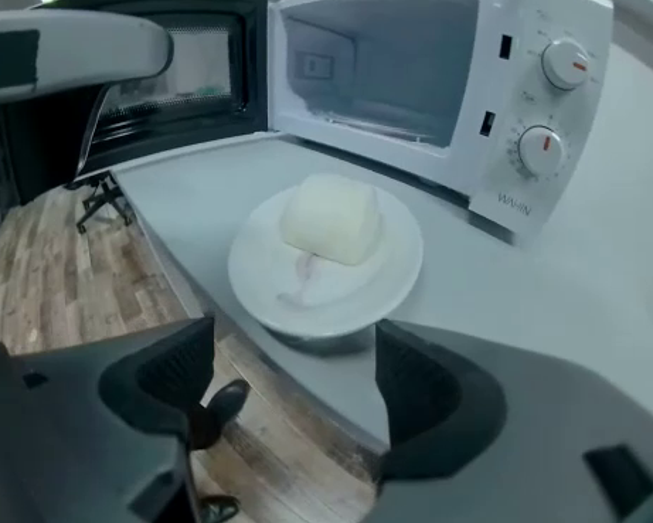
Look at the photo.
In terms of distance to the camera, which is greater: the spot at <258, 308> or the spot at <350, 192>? As for the spot at <258, 308> and the spot at <350, 192>, the farther away is the spot at <350, 192>.
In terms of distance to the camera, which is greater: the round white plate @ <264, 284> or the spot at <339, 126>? As for the round white plate @ <264, 284> and the spot at <339, 126>, the farther away is the spot at <339, 126>.
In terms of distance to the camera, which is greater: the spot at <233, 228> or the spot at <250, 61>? As for the spot at <233, 228> and the spot at <250, 61>, the farther away is the spot at <250, 61>.
